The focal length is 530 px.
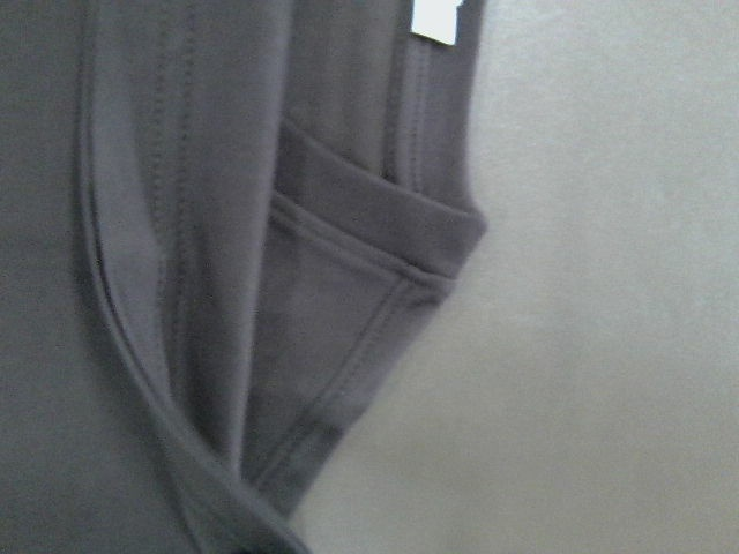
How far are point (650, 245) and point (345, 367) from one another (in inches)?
3.94

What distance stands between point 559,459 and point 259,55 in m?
0.141

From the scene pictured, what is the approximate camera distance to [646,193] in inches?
6.36

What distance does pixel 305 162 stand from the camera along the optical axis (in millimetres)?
138

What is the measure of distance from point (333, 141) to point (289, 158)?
0.48 inches

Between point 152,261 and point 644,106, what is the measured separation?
147 mm

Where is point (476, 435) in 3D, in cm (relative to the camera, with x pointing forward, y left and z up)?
(15.4, -3.0, -4.6)

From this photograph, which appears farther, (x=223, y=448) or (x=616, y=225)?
(x=616, y=225)

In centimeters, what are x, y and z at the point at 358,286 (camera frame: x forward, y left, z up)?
(14.3, 0.3, -0.3)

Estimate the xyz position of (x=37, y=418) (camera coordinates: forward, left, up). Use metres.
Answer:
(0.132, 0.083, -0.036)

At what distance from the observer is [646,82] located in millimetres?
159

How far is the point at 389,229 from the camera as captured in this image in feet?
0.466

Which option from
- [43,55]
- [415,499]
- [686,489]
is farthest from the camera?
[686,489]

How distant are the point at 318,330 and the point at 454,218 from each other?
1.87 inches

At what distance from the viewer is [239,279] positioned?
0.137 m

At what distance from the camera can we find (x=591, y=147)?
0.157m

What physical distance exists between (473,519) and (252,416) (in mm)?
71

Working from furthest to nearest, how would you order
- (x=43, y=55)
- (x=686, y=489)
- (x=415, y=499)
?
(x=686, y=489) → (x=415, y=499) → (x=43, y=55)

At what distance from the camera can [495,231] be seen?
0.152 m

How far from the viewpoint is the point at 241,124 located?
134 mm

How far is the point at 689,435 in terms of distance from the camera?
170mm

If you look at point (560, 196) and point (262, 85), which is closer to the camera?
point (262, 85)

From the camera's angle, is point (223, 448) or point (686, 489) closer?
point (223, 448)
